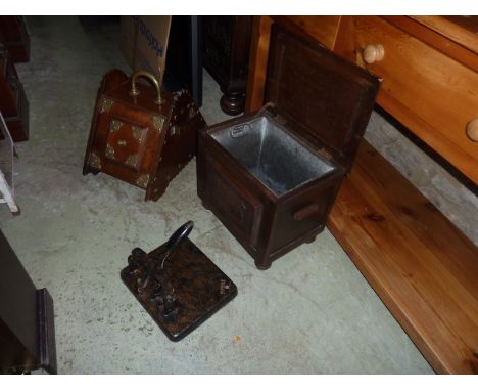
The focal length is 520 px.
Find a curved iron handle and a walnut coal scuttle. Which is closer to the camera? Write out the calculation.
Curved iron handle: at (177, 240), depth ≈ 163.9 cm
Walnut coal scuttle: at (287, 148), depth ≈ 189.9 cm
Depths: 163.9 < 189.9
Closer: curved iron handle
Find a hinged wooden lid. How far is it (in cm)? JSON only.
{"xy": [320, 93], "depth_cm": 177.3}
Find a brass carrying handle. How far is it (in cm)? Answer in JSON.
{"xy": [150, 79], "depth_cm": 190.9}
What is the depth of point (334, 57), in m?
1.658
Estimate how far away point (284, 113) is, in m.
1.931
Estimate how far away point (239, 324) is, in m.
1.738
